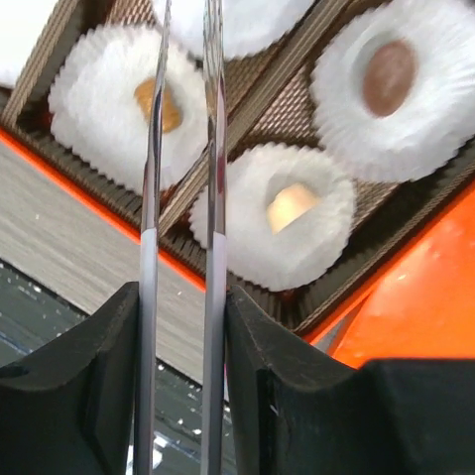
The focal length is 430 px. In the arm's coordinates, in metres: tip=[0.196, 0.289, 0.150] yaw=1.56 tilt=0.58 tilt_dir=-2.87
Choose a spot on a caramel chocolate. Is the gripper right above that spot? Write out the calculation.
Caramel chocolate: at (391, 67)
Going straight down, the gripper lands at: (220, 204)
Error right in the image ≈ 0.087 m
Error up in the image ≈ 0.080 m
Image right, in the arm's axes = (cos(yaw), sin(yaw)) = (cos(1.56), sin(1.56)) = (0.011, 1.000)
Image up, in the arm's axes = (-sin(yaw), cos(yaw)) = (-1.000, 0.011)
Move = error right × image right + error up × image up = 0.087 × (0.011, 1.000) + 0.080 × (-1.000, 0.011) = (-0.079, 0.088) m
Target = tip + move = (0.196, 0.289) + (-0.079, 0.088) = (0.117, 0.377) m
Distance to move = √((-0.079)² + 0.088²) = 0.118 m
Lined up (within 0.02 m)? 0.118 ≥ 0.02, so no
